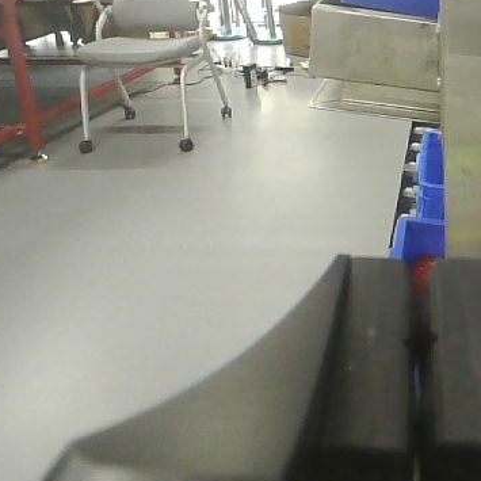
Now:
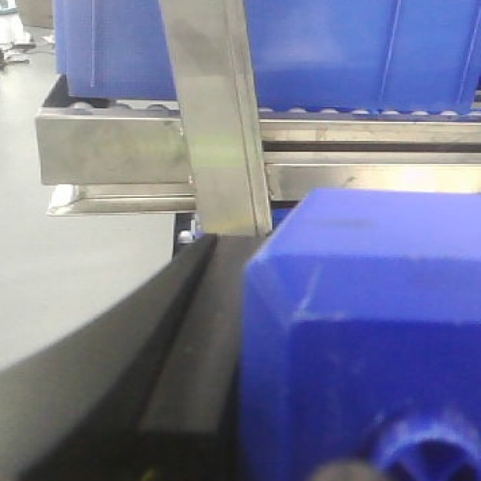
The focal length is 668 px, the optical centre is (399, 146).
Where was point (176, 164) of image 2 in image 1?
[426, 70]
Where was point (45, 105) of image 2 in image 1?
[321, 3]
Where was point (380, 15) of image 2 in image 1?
out of view
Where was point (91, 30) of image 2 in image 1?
out of view
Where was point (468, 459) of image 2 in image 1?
out of view
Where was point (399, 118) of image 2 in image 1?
out of view
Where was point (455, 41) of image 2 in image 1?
out of view
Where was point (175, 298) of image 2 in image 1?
on the gripper
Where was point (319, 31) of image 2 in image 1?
out of view
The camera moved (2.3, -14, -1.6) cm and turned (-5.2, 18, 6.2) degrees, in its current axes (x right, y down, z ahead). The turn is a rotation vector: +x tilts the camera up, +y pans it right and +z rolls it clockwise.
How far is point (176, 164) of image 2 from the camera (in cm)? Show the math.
Same point in image 1: (426, 70)
Lens distortion: small
Without the rotation = (426, 70) rotated by (5.2, -18, -6.2) degrees = (198, 12)
Shift in y = 12 - 164 = -152 px
Pixels from centre = 12 - 146 = -134 px
Depth = (focal length × move down - pixels from centre × move ahead) / shift = (668 × (-14) - (-134) × (-1.6)) / (-152) = (-9352 - 214.4) / (-152) = -9566.4 / (-152) = 62.9 cm
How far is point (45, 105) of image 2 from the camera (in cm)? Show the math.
Same point in image 1: (321, 3)
Lens distortion: small
Without the rotation = (321, 3) rotated by (5.2, -18, -6.2) degrees = (66, -57)
Shift in y = -57 - 105 = -162 px
Pixels from centre = -57 - 146 = -203 px
Depth = (focal length × move down - pixels from centre × move ahead) / shift = (668 × (-14) - (-203) × (-1.6)) / (-162) = (-9352 - 324.8) / (-162) = -9676.8 / (-162) = 59.7 cm
